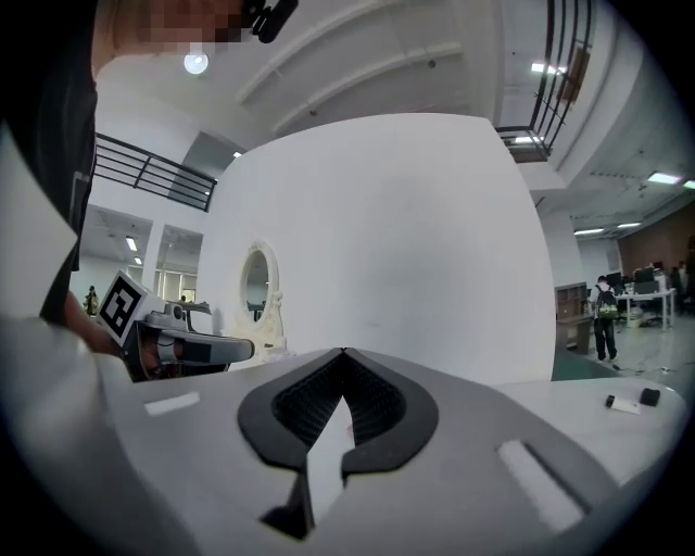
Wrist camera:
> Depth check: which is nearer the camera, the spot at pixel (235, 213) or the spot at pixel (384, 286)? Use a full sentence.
Of the spot at pixel (235, 213) and the spot at pixel (384, 286), nearest the camera position is the spot at pixel (384, 286).
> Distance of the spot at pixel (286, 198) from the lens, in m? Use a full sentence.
Relative to the camera, the spot at pixel (286, 198) sits at a depth of 1.192m.
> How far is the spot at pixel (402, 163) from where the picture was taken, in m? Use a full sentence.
The camera sees the spot at pixel (402, 163) at a depth of 0.753m.
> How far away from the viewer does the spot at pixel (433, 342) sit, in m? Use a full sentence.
The spot at pixel (433, 342) sits 0.588m from the camera.
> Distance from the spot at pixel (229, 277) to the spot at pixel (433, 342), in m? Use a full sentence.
As the crow flies, the spot at pixel (433, 342) to the spot at pixel (229, 277) is 1.857m.
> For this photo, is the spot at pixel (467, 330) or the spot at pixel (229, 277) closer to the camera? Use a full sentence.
Of the spot at pixel (467, 330) and the spot at pixel (229, 277), nearest the camera position is the spot at pixel (467, 330).
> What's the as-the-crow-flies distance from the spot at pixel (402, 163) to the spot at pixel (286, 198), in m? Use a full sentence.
The distance separating the spot at pixel (402, 163) and the spot at pixel (286, 198) is roughly 0.895m.
